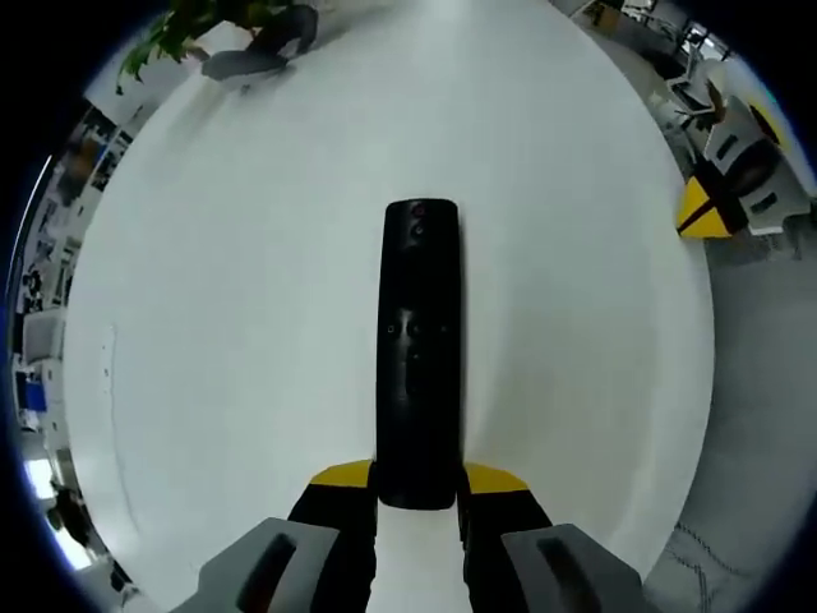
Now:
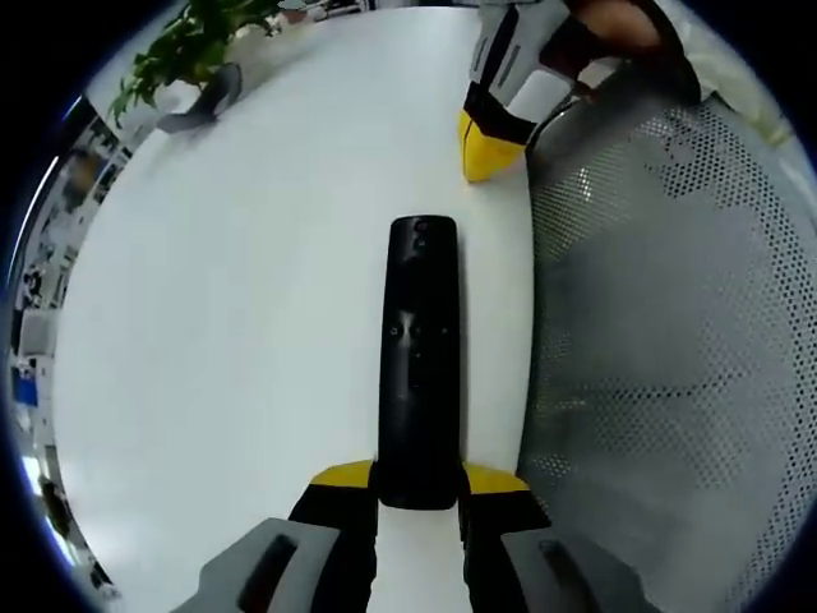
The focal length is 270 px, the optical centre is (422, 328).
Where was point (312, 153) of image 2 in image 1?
[532, 144]
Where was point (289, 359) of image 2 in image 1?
[596, 410]
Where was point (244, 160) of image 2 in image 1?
[406, 118]
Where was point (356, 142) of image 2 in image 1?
[579, 149]
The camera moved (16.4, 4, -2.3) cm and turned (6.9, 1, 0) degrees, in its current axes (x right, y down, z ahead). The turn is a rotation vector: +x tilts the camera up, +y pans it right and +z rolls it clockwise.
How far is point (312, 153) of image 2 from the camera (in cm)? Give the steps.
In image 1: (532, 144)
Lens distortion: too large to triangulate
Estimated depth ≈ 17.7 cm
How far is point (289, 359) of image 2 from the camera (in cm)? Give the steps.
In image 1: (596, 410)
Lens distortion: too large to triangulate
Estimated depth ≈ 13.6 cm
